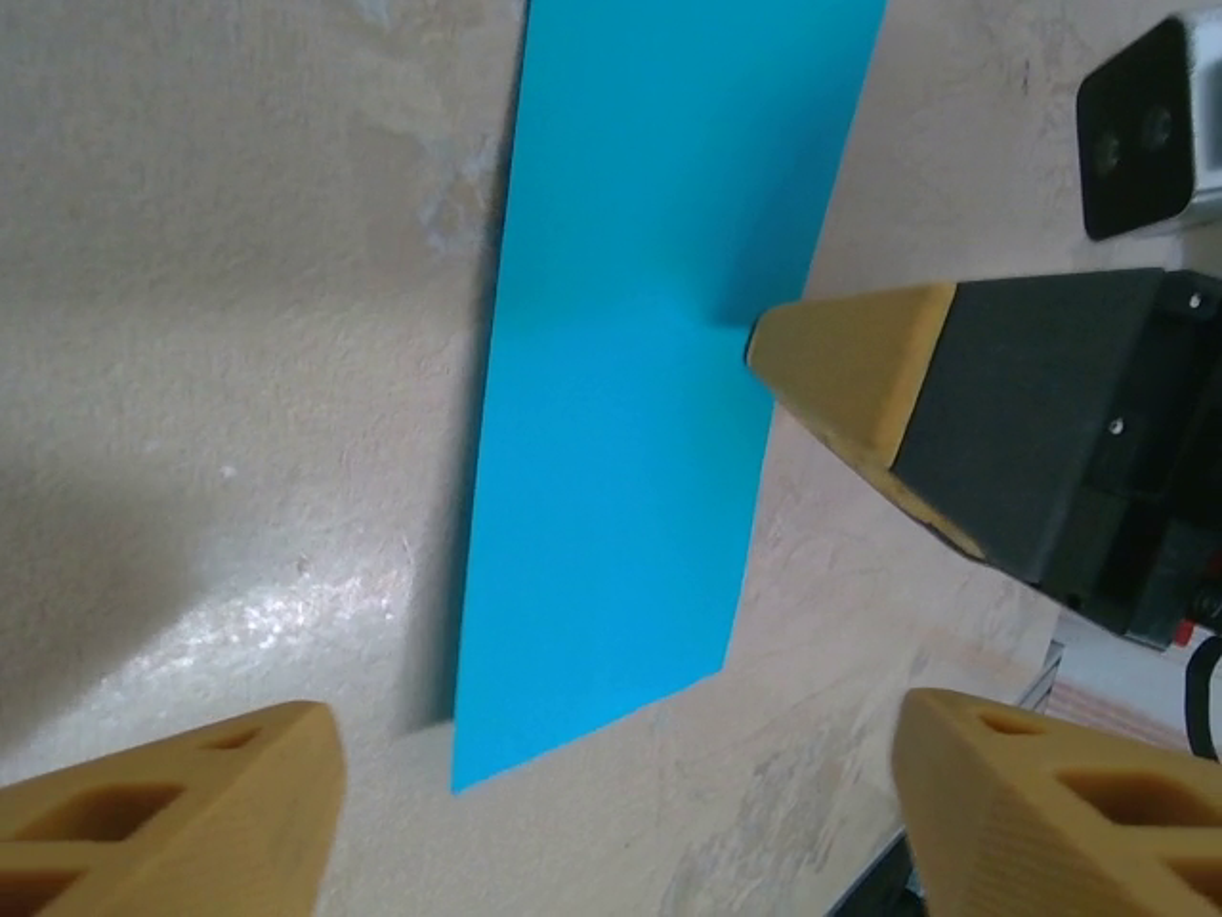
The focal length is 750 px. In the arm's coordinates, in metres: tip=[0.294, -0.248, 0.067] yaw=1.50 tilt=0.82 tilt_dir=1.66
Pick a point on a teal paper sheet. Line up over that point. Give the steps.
Teal paper sheet: pixel (684, 123)
Where the gripper would land: (392, 585)
Gap right in the image ≈ 0.070 m
Gap up in the image ≈ 0.076 m
Image right, in the arm's axes = (cos(yaw), sin(yaw)) = (cos(1.50), sin(1.50)) = (0.071, 0.997)
Image up, in the arm's axes = (-sin(yaw), cos(yaw)) = (-0.997, 0.071)
Move = gap right × image right + gap up × image up = 0.070 × (0.071, 0.997) + 0.076 × (-0.997, 0.071) = (-0.071, 0.075) m
Target = tip + move = (0.294, -0.248) + (-0.071, 0.075) = (0.223, -0.173) m
Distance to move = √((-0.071)² + 0.075²) = 0.103 m
Lined up to begin with (within 0.02 m)? 0.103 ≥ 0.02, so no
